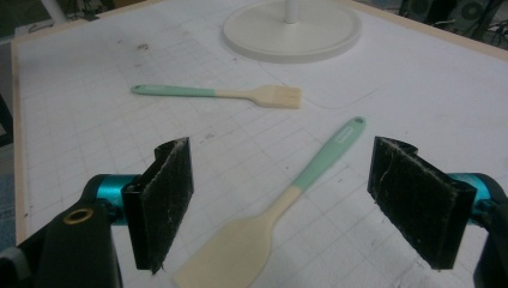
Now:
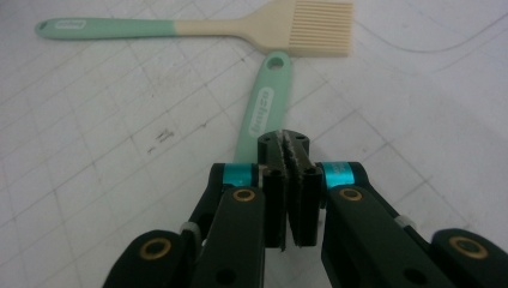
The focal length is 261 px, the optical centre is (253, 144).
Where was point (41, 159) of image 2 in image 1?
[134, 146]
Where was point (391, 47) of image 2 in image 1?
[317, 106]
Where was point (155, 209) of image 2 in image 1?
[204, 165]
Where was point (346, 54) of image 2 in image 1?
[298, 107]
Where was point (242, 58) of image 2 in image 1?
[249, 107]
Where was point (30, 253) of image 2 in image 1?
hidden
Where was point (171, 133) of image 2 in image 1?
[213, 135]
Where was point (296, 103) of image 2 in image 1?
[276, 125]
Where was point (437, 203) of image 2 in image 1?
[336, 159]
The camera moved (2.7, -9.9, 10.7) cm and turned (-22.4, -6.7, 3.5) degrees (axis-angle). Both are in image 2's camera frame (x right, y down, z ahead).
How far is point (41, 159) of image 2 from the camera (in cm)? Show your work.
In image 1: (134, 146)
Lens distortion: small
With the camera's turn undone = (134, 146) rotated by (22.4, 6.7, -3.5) degrees = (160, 48)
Shift in x = 160 - 41 = 119 px
Pixels from centre = 160 - 253 = -93 px
Depth = (focal length * move right - pixels from centre * move ahead) / shift = (261 * 2.7 - (-93) * 10.7) / 119 = (704.7 - (-995.1)) / 119 = 1699.8 / 119 = 14.3 cm
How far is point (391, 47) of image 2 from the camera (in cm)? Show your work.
In image 1: (317, 106)
Lens distortion: small
With the camera's turn undone = (317, 106) rotated by (22.4, 6.7, -3.5) degrees = (357, -21)
Shift in y = -21 - 47 = -68 px
Pixels from centre = -21 - 144 = -165 px
Depth = (focal length * move down - pixels from centre * move ahead) / shift = (261 * (-9.9) - (-165) * 10.7) / (-68) = (-2583.9 - (-1765.5)) / (-68) = -818.4 / (-68) = 12.0 cm
